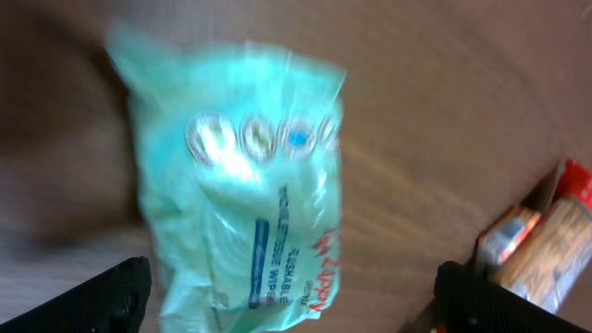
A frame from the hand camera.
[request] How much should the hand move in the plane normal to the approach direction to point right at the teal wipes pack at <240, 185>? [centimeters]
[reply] left by 1.9 / up by 2.0
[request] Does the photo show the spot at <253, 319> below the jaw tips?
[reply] yes
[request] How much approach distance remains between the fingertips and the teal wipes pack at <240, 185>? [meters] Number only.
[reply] 0.021
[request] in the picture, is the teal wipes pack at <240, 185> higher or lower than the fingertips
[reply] higher
